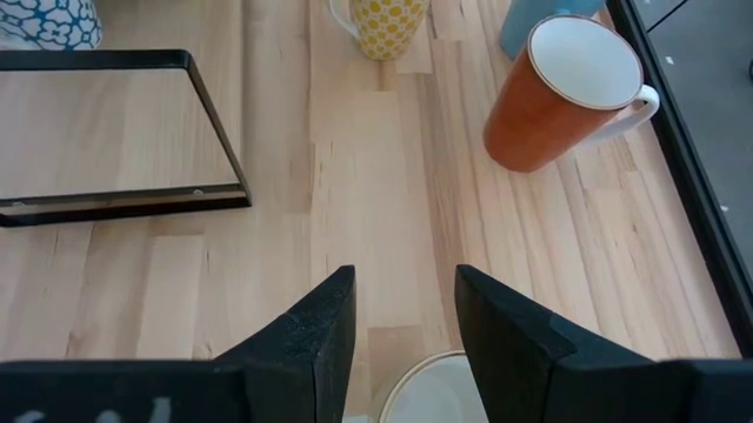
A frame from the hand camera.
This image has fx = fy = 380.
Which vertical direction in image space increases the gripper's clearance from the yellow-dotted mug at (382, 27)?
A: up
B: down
B
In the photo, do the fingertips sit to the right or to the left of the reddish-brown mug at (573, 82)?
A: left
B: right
A
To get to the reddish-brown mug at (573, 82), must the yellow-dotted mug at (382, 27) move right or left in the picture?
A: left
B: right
B
